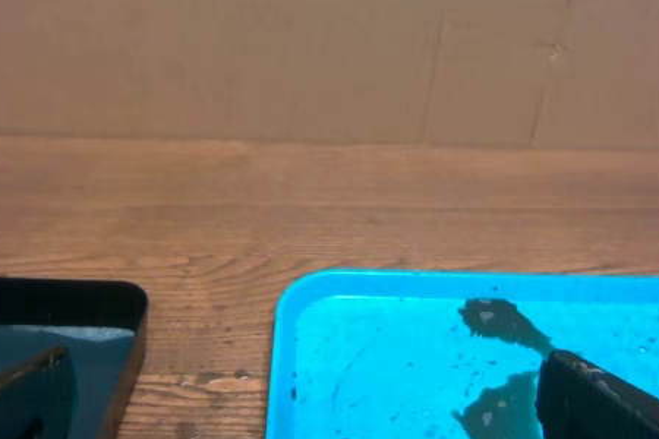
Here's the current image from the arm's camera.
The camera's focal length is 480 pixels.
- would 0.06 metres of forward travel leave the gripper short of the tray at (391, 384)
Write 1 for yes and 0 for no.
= 1
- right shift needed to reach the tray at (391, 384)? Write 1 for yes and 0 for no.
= 1
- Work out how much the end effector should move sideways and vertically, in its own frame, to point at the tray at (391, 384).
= right by 0.051 metres, down by 0.154 metres
